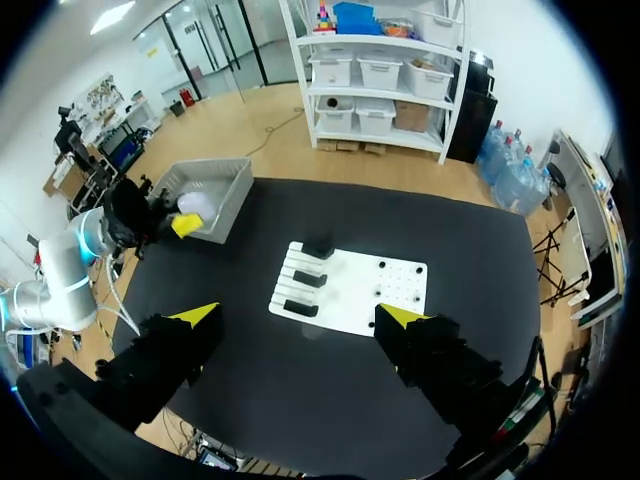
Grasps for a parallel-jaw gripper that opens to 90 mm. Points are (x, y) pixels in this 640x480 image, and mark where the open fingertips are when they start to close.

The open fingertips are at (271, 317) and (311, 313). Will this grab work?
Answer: No

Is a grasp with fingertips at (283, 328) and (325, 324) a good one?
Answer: No

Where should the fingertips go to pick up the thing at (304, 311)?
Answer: [[300, 321], [306, 300]]

